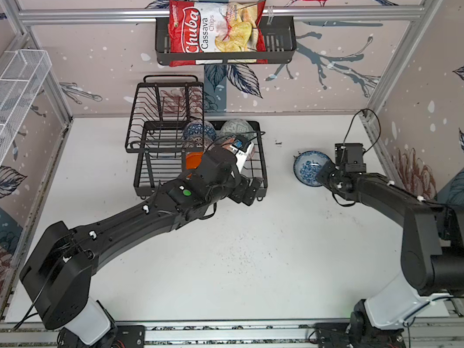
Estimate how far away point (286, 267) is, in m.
0.865
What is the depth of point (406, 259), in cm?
50.9
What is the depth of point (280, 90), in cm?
123.0
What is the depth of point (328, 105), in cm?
127.3
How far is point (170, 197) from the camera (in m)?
0.583
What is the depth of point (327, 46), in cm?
109.1
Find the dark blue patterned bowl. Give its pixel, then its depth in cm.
(200, 131), 114.0 cm
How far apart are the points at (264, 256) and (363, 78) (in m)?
0.760
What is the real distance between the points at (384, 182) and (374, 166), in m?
0.504
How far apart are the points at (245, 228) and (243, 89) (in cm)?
54.2
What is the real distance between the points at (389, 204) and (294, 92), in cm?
71.8
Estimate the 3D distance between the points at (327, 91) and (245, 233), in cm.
66.1
